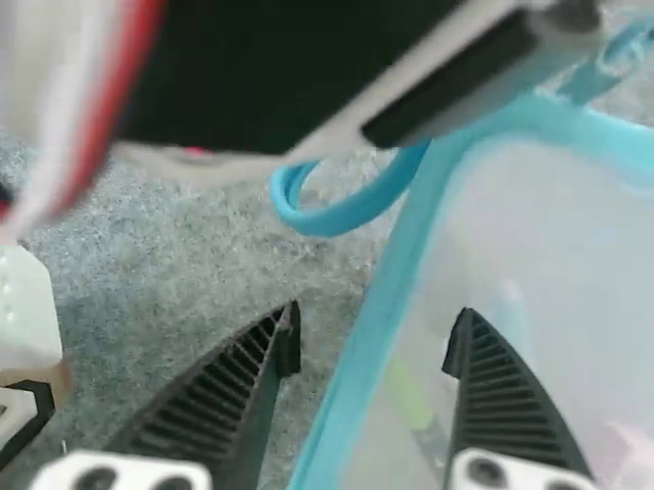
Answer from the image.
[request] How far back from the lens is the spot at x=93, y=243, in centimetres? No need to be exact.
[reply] 21
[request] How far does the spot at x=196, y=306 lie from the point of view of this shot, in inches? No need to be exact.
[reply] 8
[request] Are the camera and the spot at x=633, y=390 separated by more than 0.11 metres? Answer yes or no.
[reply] yes
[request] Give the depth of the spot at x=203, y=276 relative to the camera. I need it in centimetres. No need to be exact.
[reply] 22
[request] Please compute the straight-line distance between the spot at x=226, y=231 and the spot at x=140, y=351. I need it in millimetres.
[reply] 67
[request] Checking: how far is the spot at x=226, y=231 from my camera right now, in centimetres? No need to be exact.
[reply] 23
